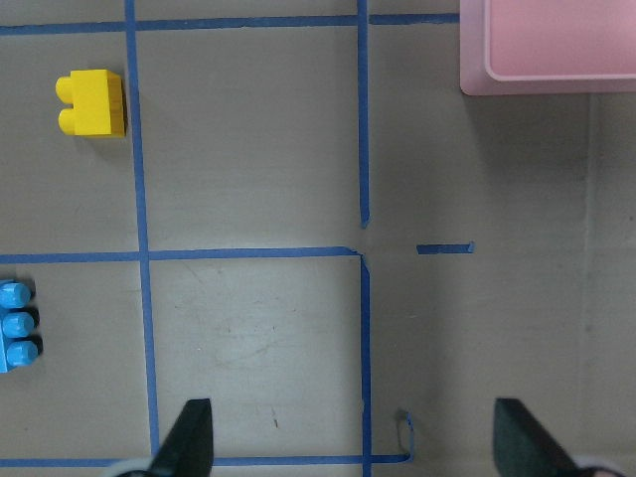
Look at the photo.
Query: How far is the spot at pixel (483, 141) located from the pink box at (547, 51) (inches)?
Result: 4.3 inches
Query: Find the yellow block. Give the pixel, then the depth in inches.
Result: (92, 102), 18.0 inches
Query: what is distance of the light blue block to the camera
Report lengths in inches.
Result: 19.1 inches
Query: Let me check the distance from the spot at pixel (210, 156) to the spot at pixel (25, 128). Report lengths in inches.
Result: 7.9 inches
